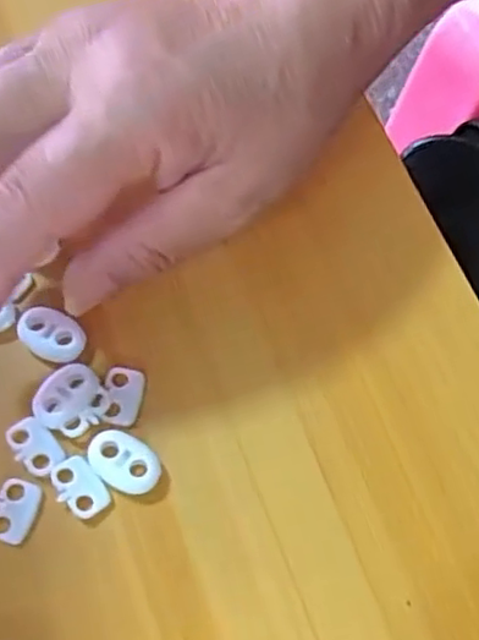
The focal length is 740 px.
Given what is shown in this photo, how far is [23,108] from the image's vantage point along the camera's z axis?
0.630 feet

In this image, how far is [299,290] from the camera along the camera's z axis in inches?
9.78

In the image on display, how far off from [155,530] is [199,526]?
0.042 feet

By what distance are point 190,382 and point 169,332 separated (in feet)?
0.06

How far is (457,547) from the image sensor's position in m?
0.22

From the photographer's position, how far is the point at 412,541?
21.5cm

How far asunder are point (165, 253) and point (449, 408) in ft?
0.33

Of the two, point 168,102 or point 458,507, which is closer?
point 168,102

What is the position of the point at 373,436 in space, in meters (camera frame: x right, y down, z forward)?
(0.041, 0.036, 0.228)

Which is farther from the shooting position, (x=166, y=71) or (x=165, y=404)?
(x=165, y=404)

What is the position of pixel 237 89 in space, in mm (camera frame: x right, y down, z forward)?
(-1, -57, 192)

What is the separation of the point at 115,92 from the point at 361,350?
111 millimetres

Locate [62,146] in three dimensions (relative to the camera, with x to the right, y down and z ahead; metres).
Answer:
(-0.044, -0.043, 0.184)

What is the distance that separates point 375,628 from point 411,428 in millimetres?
61

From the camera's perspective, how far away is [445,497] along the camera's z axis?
0.22 metres

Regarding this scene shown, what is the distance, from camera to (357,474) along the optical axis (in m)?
0.22

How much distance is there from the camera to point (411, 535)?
21.6 centimetres

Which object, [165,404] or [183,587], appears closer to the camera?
[183,587]

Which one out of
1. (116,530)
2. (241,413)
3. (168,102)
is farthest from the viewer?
(241,413)

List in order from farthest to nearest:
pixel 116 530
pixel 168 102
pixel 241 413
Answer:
pixel 241 413, pixel 116 530, pixel 168 102

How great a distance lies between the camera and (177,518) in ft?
0.69

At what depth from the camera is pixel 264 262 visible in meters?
0.25

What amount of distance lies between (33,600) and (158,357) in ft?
0.27
